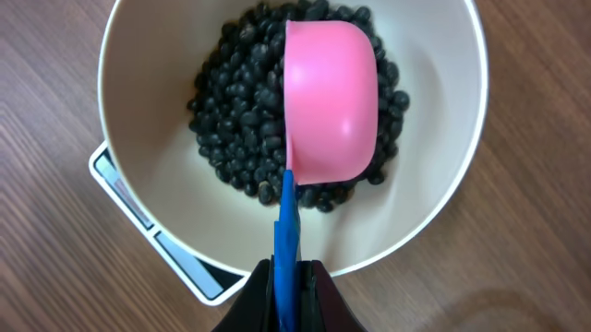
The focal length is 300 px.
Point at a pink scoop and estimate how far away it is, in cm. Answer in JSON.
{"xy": [331, 102], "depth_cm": 12.0}
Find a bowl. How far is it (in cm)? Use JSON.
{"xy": [125, 157], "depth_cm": 14.0}
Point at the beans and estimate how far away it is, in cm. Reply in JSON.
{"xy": [235, 121], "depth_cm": 18.0}
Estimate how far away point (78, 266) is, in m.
0.255
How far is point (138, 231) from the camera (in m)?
0.247
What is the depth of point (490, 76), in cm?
21.7
